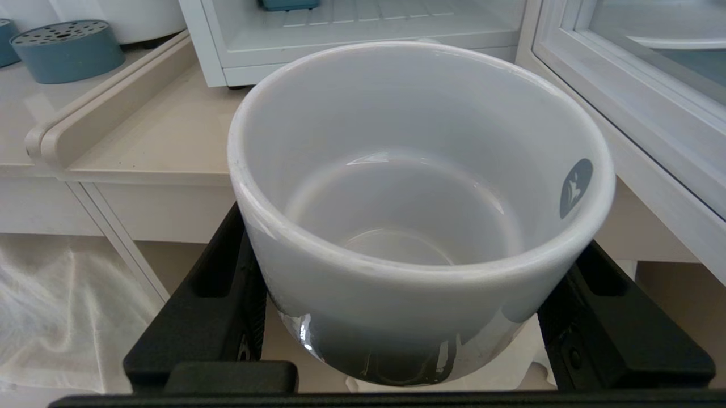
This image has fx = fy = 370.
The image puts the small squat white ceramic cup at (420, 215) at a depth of 14 centimetres.
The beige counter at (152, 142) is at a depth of 36 centimetres.
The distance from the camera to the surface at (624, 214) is 31 centimetres.
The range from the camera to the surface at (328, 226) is 13 centimetres.
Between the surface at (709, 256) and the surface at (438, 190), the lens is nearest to the surface at (438, 190).
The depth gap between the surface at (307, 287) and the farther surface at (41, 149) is 25 centimetres.
